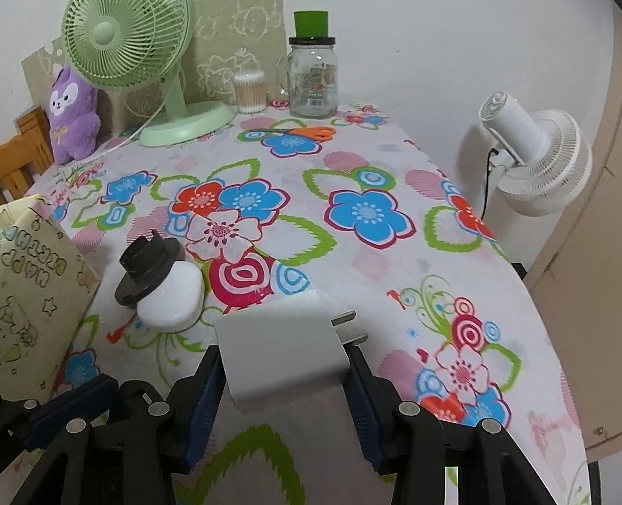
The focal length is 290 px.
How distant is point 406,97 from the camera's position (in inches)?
21.98

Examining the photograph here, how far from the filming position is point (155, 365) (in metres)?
0.152

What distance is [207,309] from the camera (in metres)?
0.183

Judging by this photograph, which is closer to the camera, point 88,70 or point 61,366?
point 61,366

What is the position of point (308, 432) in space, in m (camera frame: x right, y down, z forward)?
(0.000, 0.093, 0.129)

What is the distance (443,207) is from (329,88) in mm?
271

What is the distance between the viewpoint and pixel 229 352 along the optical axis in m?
0.099

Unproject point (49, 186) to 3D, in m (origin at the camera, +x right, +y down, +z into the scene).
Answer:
(-0.460, -0.136, 0.348)

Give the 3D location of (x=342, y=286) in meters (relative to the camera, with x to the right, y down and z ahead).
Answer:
(0.022, 0.024, 0.198)

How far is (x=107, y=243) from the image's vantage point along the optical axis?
23.1 cm

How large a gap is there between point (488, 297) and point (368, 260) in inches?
4.01

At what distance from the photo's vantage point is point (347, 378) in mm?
102

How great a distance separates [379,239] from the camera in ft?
0.765

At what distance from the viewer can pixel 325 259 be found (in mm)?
216

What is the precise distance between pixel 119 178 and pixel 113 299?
0.228 meters

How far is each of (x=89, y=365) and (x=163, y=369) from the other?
0.208 feet

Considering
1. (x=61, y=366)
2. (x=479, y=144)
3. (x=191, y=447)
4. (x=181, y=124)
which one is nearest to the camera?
(x=191, y=447)

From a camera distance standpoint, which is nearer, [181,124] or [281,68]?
[181,124]

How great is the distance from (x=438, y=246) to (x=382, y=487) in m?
0.188

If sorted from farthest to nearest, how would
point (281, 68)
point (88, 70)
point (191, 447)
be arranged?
point (281, 68) → point (88, 70) → point (191, 447)

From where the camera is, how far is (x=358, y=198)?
0.273m

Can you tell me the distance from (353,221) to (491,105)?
1.666 ft
